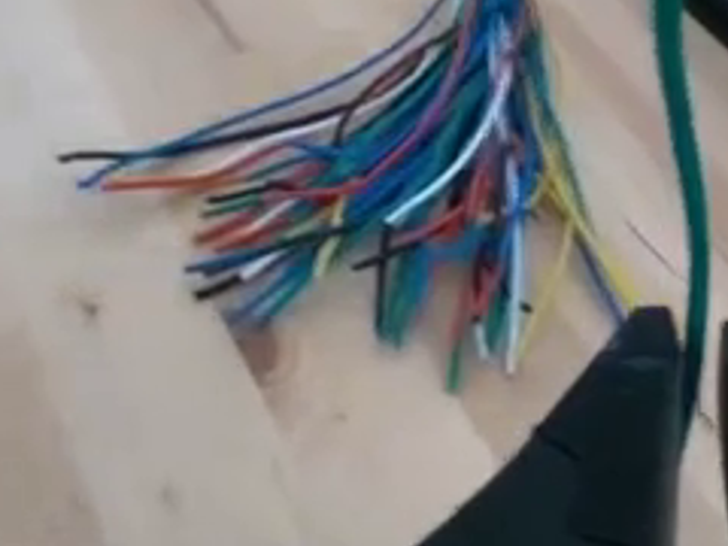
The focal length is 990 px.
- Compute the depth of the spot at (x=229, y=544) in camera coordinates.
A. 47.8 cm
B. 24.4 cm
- B. 24.4 cm
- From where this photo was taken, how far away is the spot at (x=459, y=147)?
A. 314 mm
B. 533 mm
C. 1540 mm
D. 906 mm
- A. 314 mm
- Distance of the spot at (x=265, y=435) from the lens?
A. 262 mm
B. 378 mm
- A. 262 mm
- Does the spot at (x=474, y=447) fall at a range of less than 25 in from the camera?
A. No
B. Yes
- B. Yes
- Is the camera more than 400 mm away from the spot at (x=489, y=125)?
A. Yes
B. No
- B. No
